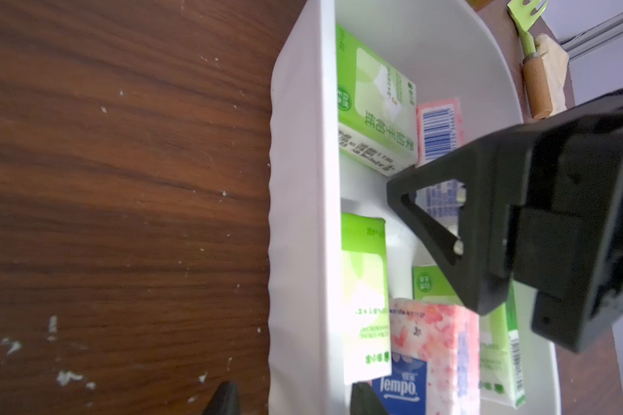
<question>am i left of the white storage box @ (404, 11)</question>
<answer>yes</answer>
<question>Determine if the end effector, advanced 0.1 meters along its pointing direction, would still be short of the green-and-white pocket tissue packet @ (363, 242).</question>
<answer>no</answer>
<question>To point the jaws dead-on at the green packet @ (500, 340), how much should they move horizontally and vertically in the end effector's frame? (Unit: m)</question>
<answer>right 0.107 meters; down 0.026 meters</answer>
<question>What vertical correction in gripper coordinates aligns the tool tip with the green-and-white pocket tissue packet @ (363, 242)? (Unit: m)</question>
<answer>up 0.026 meters</answer>
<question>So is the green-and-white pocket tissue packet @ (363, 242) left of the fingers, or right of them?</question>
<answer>right</answer>
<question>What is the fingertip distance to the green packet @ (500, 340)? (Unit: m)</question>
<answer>roughly 0.119 meters</answer>
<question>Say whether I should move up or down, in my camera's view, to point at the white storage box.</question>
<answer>up</answer>
